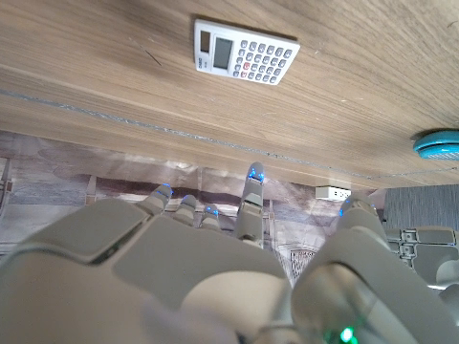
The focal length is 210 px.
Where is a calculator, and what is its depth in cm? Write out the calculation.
Position in the image: (243, 53)
Edge pixels: (194, 44), (289, 64)
Size in the image = √((289 − 194)² + (64 − 44)²) = 97 px
True size ≈ 8.4 cm
Depth = focal length × true size ÷ size in the image = 210 × 8.4 ÷ 97 = 18.2 cm
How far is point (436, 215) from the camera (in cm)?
160.3
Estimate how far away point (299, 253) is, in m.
0.863
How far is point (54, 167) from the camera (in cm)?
52.5
